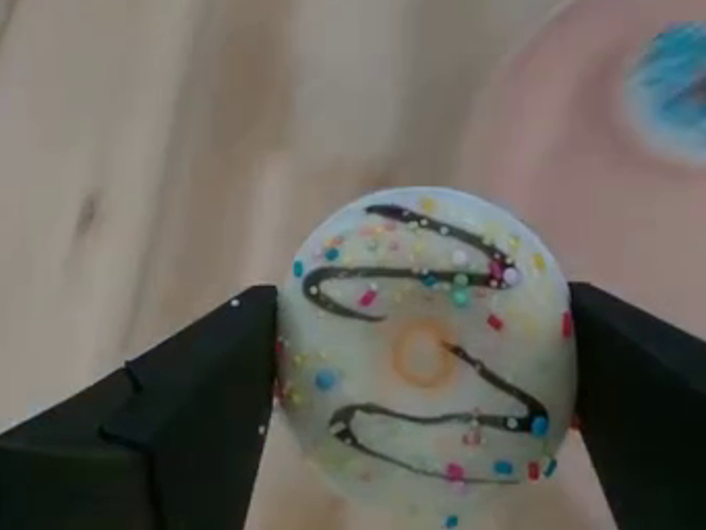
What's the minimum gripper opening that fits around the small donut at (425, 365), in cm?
Around 4.2 centimetres.
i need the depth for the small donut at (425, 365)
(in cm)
Around 9.0 centimetres.
